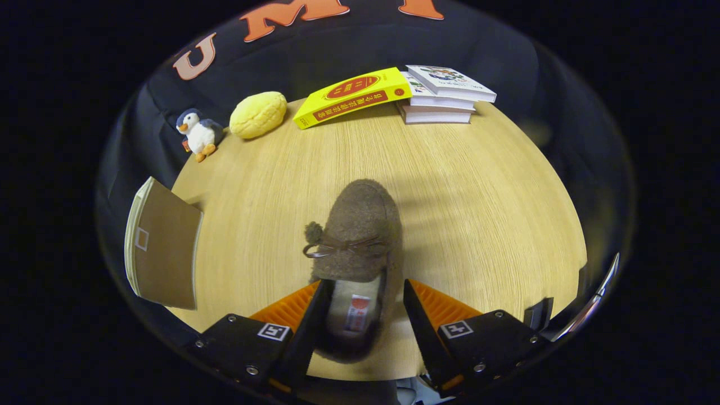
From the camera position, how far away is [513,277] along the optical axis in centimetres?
17.8

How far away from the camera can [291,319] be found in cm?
8.4

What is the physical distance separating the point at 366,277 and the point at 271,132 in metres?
0.462

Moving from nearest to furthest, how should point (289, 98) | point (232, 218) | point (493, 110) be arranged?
point (232, 218) → point (493, 110) → point (289, 98)

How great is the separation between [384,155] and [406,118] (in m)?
0.111

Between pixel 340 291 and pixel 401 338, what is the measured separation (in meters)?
0.125

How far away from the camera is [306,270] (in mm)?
228

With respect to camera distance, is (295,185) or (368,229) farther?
(295,185)

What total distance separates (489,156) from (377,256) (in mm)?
286

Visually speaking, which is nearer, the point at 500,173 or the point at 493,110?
the point at 500,173

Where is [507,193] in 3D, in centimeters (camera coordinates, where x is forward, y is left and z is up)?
(23.1, -22.3, 3.0)

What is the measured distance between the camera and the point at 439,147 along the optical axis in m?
0.286

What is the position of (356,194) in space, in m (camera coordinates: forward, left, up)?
(0.190, 0.010, 0.018)

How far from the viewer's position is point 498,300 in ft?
0.553

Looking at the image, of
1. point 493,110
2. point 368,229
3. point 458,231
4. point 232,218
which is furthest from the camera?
point 493,110

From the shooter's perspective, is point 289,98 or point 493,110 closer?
point 493,110

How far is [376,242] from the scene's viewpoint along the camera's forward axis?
15.4 centimetres

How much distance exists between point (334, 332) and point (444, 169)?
0.918ft

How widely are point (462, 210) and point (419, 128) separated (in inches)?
7.86

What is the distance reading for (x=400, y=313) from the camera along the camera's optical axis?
0.183 m

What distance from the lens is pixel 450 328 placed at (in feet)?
0.209

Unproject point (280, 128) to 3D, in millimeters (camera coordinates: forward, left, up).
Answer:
(396, 220, 240)

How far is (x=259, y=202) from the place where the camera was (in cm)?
29.5
